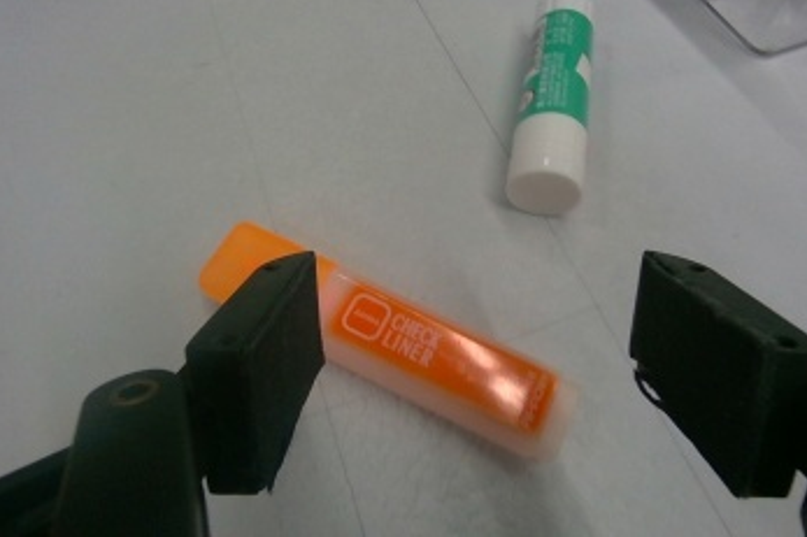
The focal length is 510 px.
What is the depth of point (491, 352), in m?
0.14
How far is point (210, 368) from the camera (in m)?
0.07
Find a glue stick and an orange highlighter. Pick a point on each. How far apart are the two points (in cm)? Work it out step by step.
Glue stick: at (547, 163), depth: about 16.4 cm
Orange highlighter: at (489, 389), depth: about 13.9 cm
Difference in the image plane: about 7.0 cm
Depth difference = 16.4 - 13.9 = 2.5 cm
Distance = sqrt(difference in the image plane^2 + depth difference^2) = sqrt(7.0^2 + 2.5^2) = 7.4 cm
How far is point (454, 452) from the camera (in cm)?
14.7
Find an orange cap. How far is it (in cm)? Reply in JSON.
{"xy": [252, 245], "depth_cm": 15.6}
